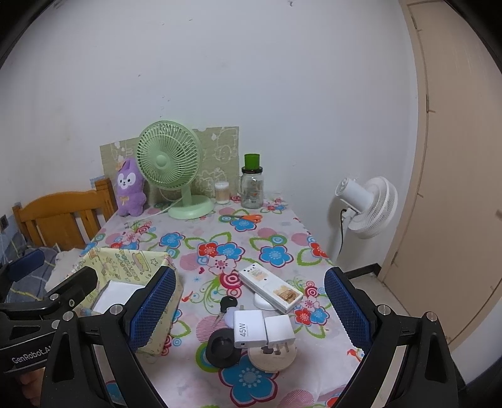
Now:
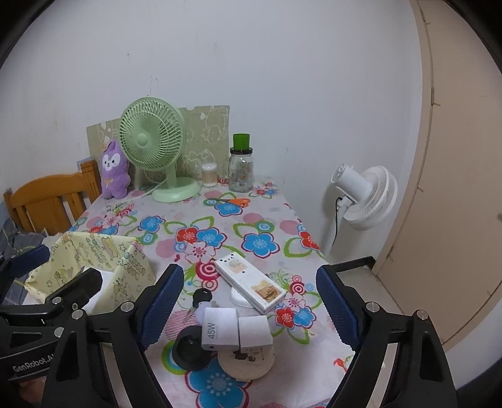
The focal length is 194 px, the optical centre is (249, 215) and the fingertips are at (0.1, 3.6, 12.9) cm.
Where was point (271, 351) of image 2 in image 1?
[293, 345]
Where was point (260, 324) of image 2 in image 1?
[283, 322]
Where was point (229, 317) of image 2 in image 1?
[256, 317]
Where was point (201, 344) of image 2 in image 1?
[234, 342]
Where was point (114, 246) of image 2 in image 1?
[145, 261]
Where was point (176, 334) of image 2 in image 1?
[208, 336]
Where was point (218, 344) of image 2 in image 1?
[249, 341]
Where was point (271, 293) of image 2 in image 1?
[291, 296]
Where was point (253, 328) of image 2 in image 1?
[278, 326]
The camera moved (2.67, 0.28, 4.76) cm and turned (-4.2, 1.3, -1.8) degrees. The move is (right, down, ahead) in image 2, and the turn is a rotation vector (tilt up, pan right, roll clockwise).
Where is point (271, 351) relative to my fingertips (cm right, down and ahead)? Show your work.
Same point in image 1: (293, 345)
Lens distortion: too large to triangulate
Depth ~ 20.7 cm
Right of the camera ~ 2.9 cm
Down from the camera ~ 18.0 cm
Offset = (right, down, depth) - fingertips = (2.9, 18.0, 20.7) - (0.1, 3.6, 12.9) = (2.8, 14.4, 7.8) cm
Would the fingertips close on that exact spot? no
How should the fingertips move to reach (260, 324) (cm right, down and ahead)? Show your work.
Same point in image 1: (283, 322)
Lens distortion: too large to triangulate
Depth ~ 22.1 cm
Right of the camera ~ 1.4 cm
Down from the camera ~ 14.0 cm
Offset = (right, down, depth) - fingertips = (1.4, 14.0, 22.1) - (0.1, 3.6, 12.9) = (1.3, 10.4, 9.2) cm
Would the fingertips close on that exact spot? no
